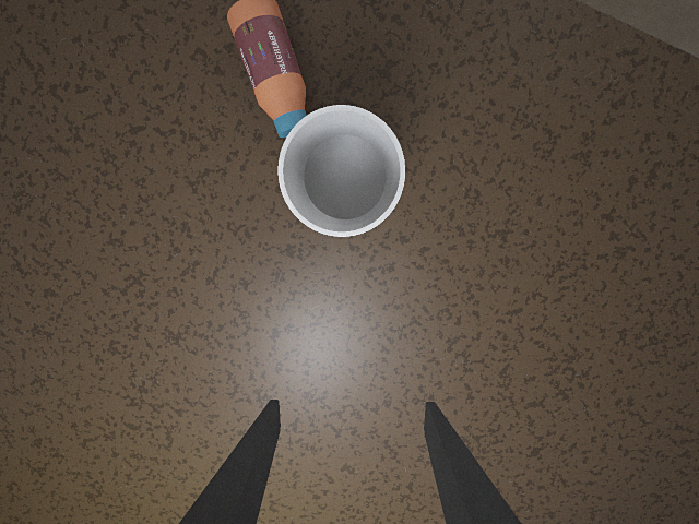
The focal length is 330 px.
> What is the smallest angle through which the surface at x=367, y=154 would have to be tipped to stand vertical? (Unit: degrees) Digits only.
90
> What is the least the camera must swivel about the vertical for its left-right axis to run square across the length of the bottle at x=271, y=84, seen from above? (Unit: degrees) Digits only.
23
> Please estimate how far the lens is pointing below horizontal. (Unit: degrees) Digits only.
78
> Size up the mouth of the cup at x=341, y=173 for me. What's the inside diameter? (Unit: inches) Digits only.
3
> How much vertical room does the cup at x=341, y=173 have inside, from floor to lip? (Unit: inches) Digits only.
3
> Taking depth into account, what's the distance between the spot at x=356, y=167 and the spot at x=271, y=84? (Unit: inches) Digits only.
4
